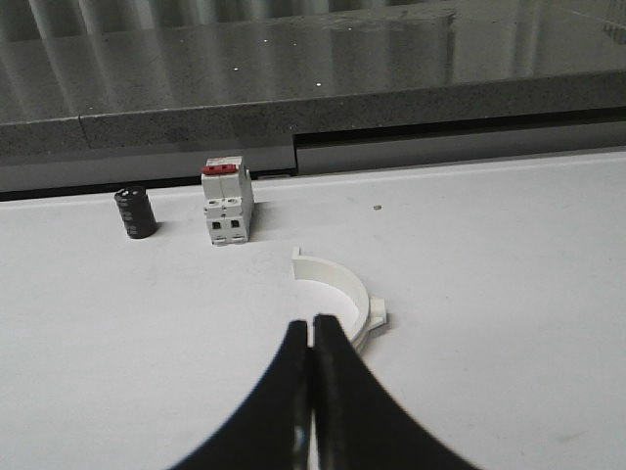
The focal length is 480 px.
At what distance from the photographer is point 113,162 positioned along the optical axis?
57.1 cm

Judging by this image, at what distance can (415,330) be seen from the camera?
13.57 inches

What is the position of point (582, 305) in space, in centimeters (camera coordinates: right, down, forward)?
(19.7, 5.9, 35.1)

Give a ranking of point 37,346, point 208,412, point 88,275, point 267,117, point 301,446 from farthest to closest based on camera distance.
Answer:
point 267,117
point 88,275
point 37,346
point 208,412
point 301,446

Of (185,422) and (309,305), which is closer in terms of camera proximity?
(185,422)

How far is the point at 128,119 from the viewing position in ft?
1.74

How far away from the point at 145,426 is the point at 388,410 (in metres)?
0.27

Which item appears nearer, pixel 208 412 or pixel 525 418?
pixel 525 418

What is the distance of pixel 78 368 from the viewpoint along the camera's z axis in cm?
34.3

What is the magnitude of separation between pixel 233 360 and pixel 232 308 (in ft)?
0.18

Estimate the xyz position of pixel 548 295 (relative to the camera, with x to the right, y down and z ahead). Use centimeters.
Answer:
(17.9, 5.3, 36.3)

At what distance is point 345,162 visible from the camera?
0.57 meters

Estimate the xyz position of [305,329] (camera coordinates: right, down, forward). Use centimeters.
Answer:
(-0.1, 2.4, 10.9)

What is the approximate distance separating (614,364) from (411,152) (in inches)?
12.71

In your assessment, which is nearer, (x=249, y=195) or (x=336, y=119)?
(x=249, y=195)

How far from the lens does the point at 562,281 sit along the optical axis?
37.5 cm

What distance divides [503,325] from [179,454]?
22.8 cm

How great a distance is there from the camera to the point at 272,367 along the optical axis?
9.0cm

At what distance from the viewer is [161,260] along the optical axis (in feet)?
1.48

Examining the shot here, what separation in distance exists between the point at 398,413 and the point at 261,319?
30.3cm

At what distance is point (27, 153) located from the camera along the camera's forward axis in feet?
1.82

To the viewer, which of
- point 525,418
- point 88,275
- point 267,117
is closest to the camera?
point 525,418

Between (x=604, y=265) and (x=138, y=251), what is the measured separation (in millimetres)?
409
